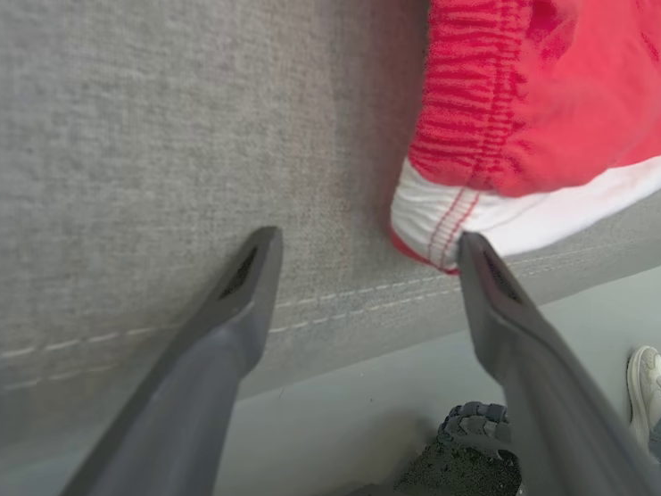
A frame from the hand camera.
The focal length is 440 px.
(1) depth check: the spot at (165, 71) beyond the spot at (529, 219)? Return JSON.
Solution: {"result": false}
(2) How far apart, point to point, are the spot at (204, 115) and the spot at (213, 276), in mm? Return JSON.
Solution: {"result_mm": 32}
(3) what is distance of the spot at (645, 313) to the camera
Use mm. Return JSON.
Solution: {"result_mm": 980}
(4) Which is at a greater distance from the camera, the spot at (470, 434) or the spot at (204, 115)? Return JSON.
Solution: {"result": "spot at (470, 434)"}
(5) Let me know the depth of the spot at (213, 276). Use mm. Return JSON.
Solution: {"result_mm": 91}
